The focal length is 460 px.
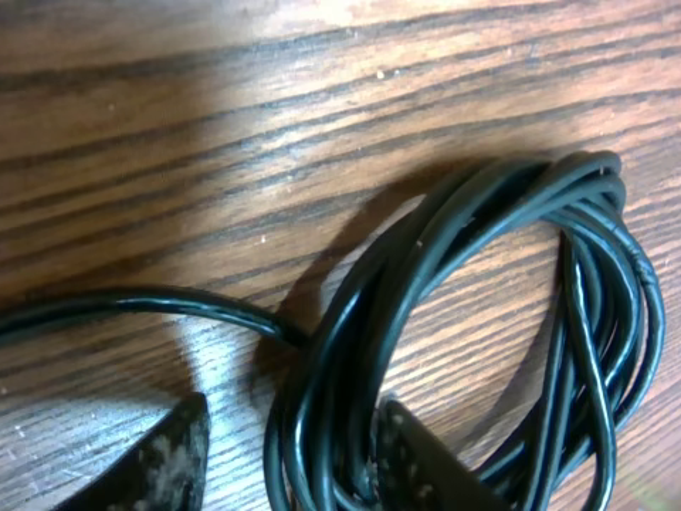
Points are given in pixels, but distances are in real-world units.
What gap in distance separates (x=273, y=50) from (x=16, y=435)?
0.086m

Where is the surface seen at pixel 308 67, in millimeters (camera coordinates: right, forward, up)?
(-6, 81, 33)

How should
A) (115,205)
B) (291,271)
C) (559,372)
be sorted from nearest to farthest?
(115,205) → (291,271) → (559,372)

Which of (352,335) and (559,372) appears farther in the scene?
(559,372)

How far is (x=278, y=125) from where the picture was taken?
83mm

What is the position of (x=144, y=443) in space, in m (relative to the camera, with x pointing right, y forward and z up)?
(-0.030, 0.067, -0.029)

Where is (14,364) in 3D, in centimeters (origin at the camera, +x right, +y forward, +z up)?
(-5.8, 7.7, -1.9)

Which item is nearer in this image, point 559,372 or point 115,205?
point 115,205

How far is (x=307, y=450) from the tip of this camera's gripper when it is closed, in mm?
9

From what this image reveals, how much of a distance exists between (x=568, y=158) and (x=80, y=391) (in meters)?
0.114

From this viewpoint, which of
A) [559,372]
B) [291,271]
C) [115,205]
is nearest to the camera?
[115,205]

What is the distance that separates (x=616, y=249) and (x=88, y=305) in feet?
0.398

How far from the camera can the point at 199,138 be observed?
0.253 ft

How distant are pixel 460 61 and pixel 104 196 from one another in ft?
0.238

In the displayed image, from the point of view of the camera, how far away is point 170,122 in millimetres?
74

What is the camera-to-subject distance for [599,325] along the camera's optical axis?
138 mm

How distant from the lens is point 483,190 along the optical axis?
0.095 metres

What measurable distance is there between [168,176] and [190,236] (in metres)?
0.012

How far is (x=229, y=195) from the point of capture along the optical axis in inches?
3.28

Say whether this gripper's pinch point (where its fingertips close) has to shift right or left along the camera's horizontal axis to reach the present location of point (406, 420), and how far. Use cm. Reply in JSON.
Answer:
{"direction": "right", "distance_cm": 2.1}

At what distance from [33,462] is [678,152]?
180mm

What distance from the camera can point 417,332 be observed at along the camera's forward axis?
12.0 centimetres

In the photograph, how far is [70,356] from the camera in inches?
3.21

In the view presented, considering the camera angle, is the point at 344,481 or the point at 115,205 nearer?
the point at 115,205

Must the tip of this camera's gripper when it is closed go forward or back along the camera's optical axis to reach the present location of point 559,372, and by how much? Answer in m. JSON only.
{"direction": "forward", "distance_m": 0.047}

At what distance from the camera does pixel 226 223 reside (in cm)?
8.5

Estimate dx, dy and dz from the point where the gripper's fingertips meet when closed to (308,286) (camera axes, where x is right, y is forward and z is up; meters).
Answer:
(0.003, 0.005, 0.027)
